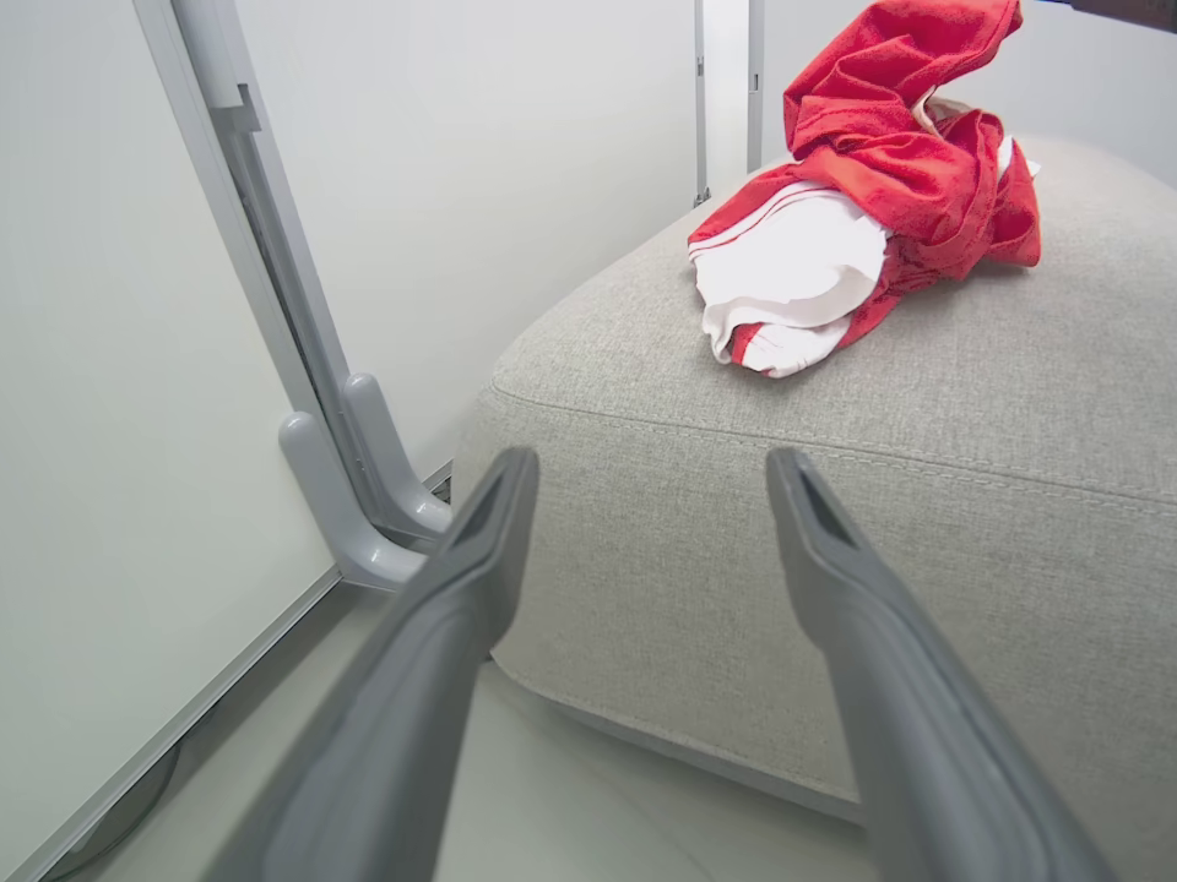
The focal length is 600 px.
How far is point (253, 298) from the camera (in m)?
0.480
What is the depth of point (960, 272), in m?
0.330
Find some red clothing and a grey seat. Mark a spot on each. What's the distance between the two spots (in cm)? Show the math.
Red clothing: pixel (918, 175), depth ~ 30.2 cm
Grey seat: pixel (1126, 439), depth ~ 24.4 cm
Offset in the image plane ~ 14.7 cm
Depth offset = 30.2 - 24.4 = 5.8 cm
Distance = sqrt(offset in the image plane**2 + depth offset**2) = sqrt(14.7**2 + 5.8**2) = 15.8 cm
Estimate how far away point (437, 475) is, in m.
0.722
